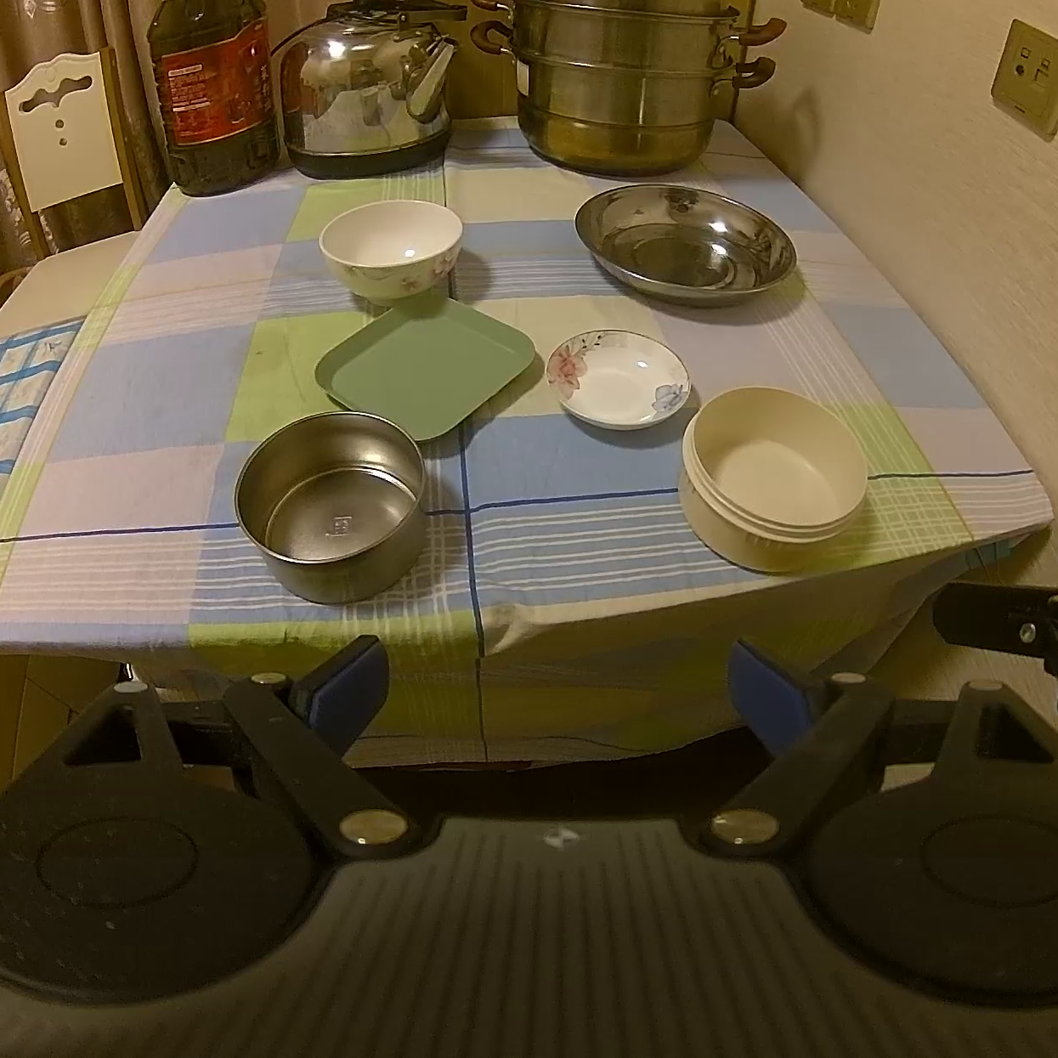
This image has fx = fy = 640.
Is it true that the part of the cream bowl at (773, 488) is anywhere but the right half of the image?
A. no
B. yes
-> A
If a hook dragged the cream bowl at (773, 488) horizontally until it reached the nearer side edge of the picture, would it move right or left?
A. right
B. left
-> A
